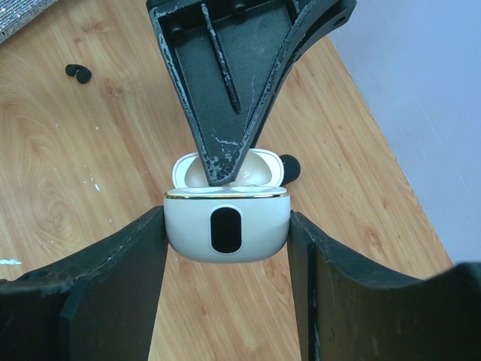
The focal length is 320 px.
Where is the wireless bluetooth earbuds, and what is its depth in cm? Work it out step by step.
Position in the image: (78, 73)
Edge pixels: (67, 64), (89, 79)
Size in pixels = √((89 - 67)² + (79 - 64)²) = 27 px
True size ≈ 2.9 cm
Distance = focal length × true size / size in pixels = 320 × 2.9 / 27 = 34.4 cm
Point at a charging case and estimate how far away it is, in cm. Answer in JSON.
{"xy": [248, 237], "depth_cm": 12.7}
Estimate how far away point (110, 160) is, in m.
0.359
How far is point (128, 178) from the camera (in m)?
0.362
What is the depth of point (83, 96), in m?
0.369
